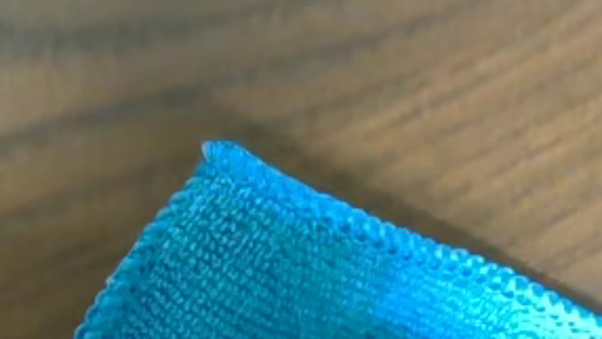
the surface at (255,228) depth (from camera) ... 12 cm.
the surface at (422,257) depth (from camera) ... 12 cm.
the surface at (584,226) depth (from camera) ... 13 cm.
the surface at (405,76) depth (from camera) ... 14 cm.
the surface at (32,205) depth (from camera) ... 12 cm.
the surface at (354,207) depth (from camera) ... 13 cm.
